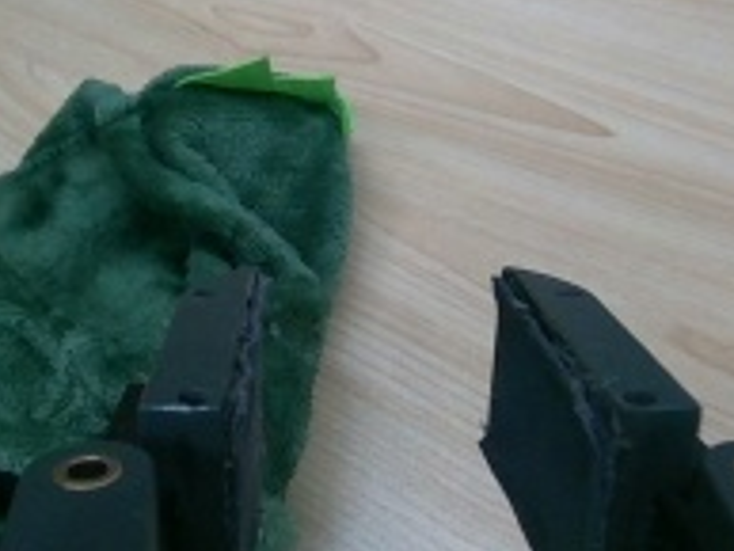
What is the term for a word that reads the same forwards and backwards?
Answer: Such a word is called a palindrome.
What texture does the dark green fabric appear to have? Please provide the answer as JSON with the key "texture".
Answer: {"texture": "soft and fuzzy"}
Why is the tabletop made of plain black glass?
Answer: The surface is not black glass; it is pale and has a wood-grain appearance.
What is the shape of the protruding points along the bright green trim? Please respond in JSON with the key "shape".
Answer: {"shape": "triangular"}
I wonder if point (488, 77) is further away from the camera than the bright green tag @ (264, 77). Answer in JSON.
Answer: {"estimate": true}
